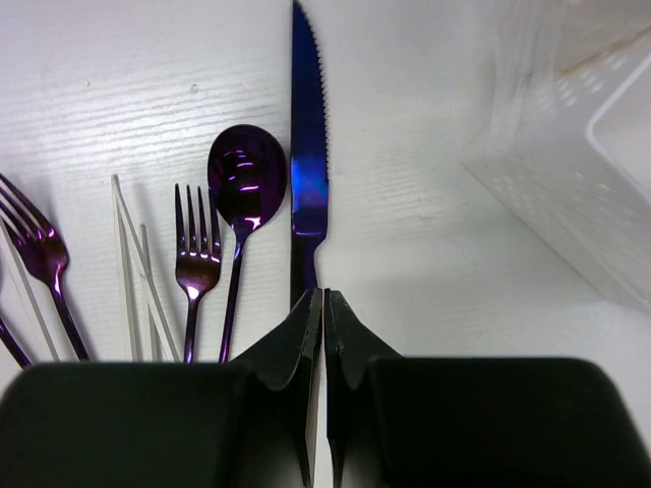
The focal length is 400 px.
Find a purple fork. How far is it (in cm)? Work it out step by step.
Pixel: (39, 244)
Endpoints: (30, 273), (68, 254)
Size in the image = sqrt((68 - 30)**2 + (273 - 254)**2) = 42 px
Real size ~ 2.2 cm
Depth = focal length * real size / size in the image = 400 * 2.2 / 42 = 21.0 cm
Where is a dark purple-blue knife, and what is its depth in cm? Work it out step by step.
Pixel: (308, 167)
Endpoints: (291, 154), (326, 154)
Size in the image = 326 - 291 = 35 px
Real size ~ 1.8 cm
Depth = focal length * real size / size in the image = 400 * 1.8 / 35 = 20.6 cm
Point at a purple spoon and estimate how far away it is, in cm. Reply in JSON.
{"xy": [247, 163], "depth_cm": 18.1}
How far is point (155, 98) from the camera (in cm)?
20.1
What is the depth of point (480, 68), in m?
0.203
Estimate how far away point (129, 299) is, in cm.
21.4
